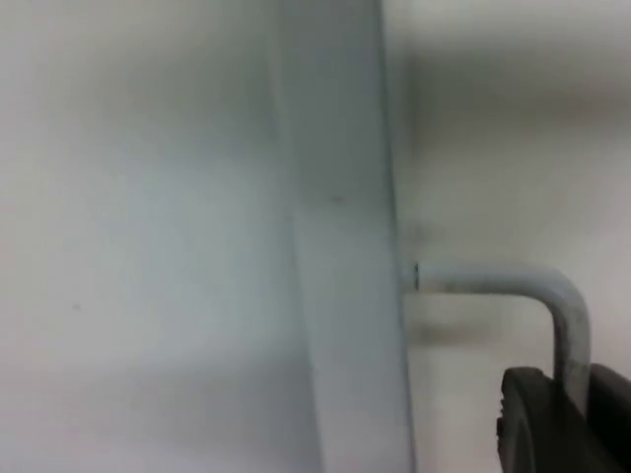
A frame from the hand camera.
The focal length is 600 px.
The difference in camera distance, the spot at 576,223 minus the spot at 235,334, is -3.5cm.
